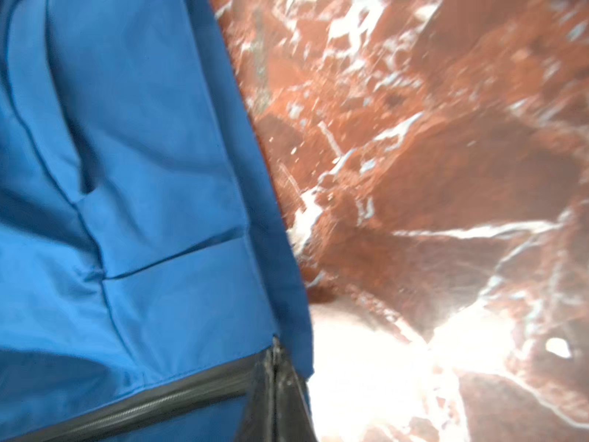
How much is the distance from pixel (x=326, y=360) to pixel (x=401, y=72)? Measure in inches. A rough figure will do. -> Approximately 6 inches
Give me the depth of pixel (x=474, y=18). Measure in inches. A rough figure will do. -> Approximately 4 inches
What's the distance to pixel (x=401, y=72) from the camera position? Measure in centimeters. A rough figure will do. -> Approximately 12 centimeters
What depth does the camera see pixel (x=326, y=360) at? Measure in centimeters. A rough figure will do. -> Approximately 14 centimeters
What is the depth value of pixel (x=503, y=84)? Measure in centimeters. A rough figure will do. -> Approximately 11 centimeters
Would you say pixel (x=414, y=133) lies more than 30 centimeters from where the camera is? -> Nope
